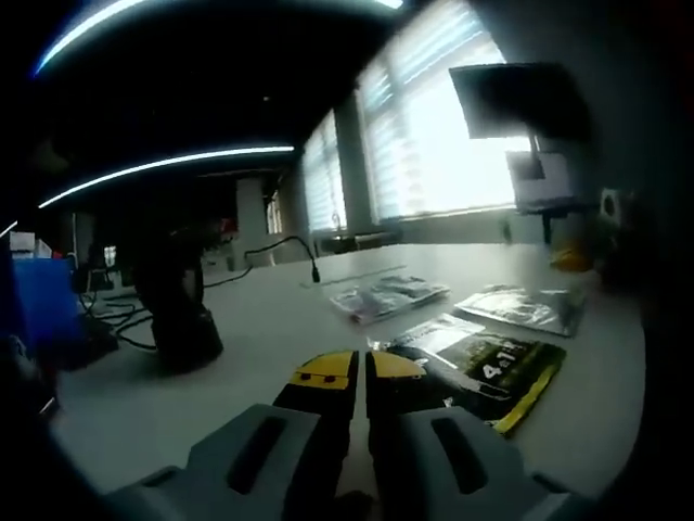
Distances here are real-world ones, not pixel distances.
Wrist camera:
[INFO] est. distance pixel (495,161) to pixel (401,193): 3.3 ft
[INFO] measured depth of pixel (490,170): 4.0 ft
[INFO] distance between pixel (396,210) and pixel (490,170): 3.5 ft
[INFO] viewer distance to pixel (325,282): 1.9 ft
